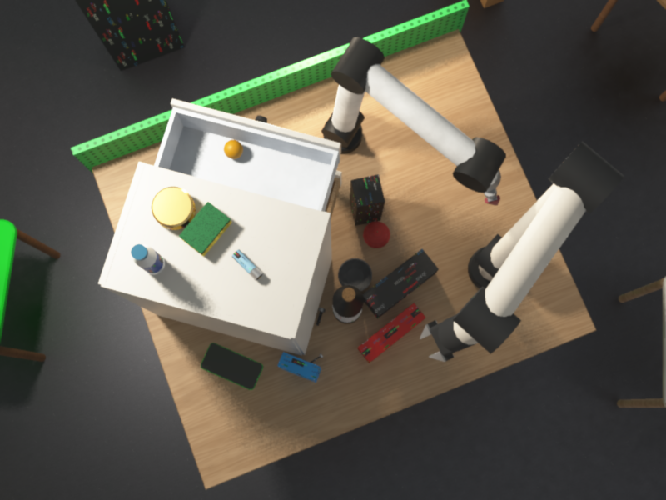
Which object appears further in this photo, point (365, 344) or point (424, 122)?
point (365, 344)

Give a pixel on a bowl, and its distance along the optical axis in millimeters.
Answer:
(355, 273), 2195 millimeters

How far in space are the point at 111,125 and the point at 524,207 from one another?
1697mm

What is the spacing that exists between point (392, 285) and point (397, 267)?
0.156 feet

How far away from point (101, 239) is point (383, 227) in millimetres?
1356

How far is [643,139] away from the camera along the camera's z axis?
3.143 meters

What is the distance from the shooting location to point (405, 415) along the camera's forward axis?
116.27 inches

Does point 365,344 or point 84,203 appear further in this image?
point 84,203

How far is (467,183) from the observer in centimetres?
177.9

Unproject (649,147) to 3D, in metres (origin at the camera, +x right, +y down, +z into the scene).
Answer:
(1.208, -0.389, 3.137)

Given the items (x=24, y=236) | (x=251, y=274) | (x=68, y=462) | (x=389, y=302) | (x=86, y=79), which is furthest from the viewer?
(x=86, y=79)

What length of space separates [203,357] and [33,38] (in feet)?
5.778

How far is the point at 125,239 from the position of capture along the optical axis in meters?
1.679

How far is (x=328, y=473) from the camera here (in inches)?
114.82

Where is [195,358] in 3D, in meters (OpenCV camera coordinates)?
(-0.362, 0.285, 2.159)

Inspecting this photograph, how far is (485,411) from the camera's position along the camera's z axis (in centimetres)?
295.5

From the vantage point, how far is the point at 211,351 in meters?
2.154

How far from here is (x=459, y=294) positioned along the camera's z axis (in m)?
2.188
